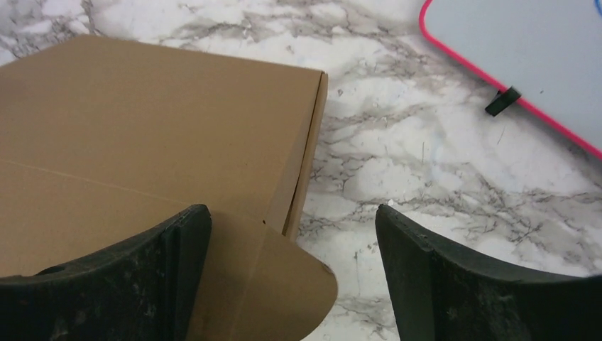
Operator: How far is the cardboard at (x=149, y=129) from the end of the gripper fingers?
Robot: 4.9 inches
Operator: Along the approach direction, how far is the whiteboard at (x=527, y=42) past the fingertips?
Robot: 7.4 inches
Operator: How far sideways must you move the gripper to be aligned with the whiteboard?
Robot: Right by 8.3 inches
